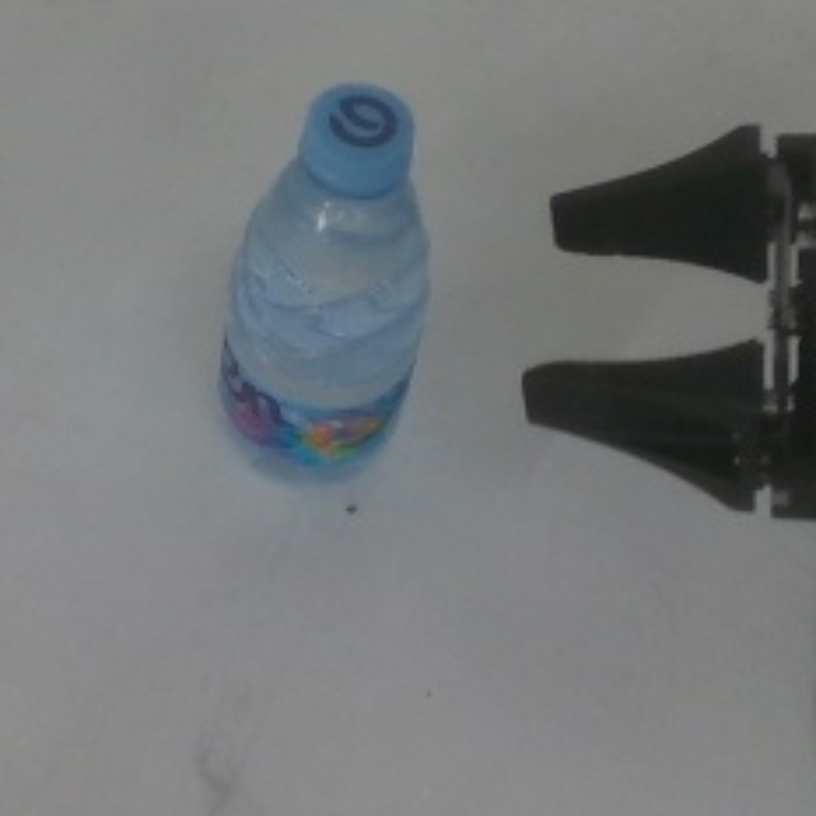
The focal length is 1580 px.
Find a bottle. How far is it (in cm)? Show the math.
Pixel: (330, 292)
Edge pixels: (238, 266), (429, 286)
Apparent size = sqrt((429 - 238)^2 + (286 - 266)^2) = 192 px
True size: about 6.0 cm
Distance from the camera = focal length * true size / apparent size = 1580 * 6.0 / 192 = 49.4 cm
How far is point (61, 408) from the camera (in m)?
0.577
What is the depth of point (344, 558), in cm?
54.0
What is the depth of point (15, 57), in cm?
68.7
